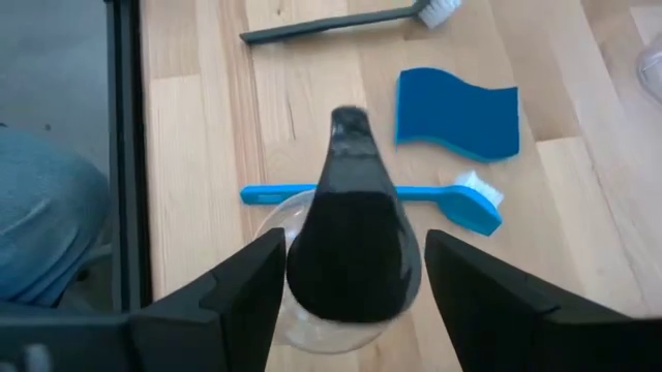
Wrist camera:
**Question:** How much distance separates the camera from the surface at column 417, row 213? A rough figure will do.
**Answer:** roughly 272 mm

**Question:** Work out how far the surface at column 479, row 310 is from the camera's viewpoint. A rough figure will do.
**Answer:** roughly 78 mm

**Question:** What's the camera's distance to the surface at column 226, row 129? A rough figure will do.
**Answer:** roughly 284 mm

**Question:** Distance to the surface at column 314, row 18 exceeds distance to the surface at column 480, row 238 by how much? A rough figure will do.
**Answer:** roughly 42 mm

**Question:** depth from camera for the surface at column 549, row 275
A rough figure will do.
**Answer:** roughly 263 mm

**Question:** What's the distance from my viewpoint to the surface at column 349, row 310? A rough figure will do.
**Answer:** roughly 92 mm

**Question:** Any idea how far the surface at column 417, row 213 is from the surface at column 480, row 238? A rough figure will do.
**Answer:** roughly 54 mm

